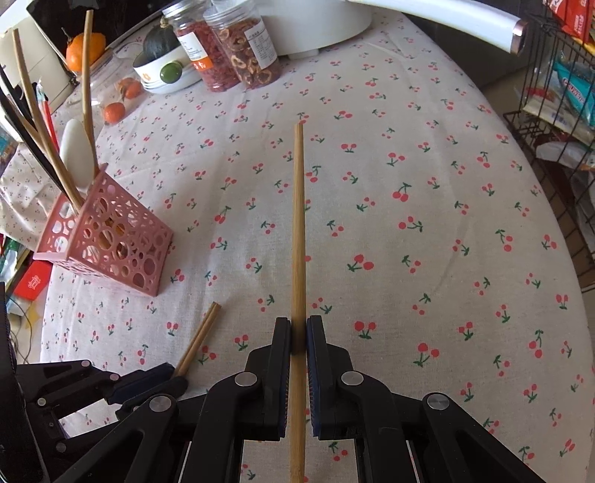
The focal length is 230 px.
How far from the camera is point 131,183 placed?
0.965 ft

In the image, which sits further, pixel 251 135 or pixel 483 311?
pixel 251 135

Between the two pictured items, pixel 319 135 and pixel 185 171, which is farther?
pixel 185 171

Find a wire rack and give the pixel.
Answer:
(558, 111)

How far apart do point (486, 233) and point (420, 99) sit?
0.157 m

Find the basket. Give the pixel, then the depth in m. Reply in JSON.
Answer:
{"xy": [108, 237], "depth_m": 0.168}

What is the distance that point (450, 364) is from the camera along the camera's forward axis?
0.461 feet

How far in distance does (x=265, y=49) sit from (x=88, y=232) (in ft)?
0.885

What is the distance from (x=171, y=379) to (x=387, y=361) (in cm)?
15.0

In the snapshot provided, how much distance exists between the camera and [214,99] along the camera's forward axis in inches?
12.50

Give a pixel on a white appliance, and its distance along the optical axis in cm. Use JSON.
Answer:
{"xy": [312, 22], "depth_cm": 25.1}

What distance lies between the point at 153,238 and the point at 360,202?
0.177 metres

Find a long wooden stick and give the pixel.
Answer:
(298, 222)

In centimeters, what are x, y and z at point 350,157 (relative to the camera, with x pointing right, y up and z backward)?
(4.4, 7.9, -22.4)

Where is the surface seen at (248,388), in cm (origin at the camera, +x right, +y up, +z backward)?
(-1.6, -4.2, -7.6)

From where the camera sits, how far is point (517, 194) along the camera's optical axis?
16.7 centimetres

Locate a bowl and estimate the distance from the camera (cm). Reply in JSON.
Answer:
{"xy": [148, 72], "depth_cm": 30.3}

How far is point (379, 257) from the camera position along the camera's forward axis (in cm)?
18.3

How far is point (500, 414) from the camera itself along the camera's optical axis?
113 millimetres

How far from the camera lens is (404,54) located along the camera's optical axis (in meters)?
0.268

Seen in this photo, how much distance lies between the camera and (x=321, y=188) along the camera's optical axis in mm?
219

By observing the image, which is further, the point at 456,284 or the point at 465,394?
the point at 456,284
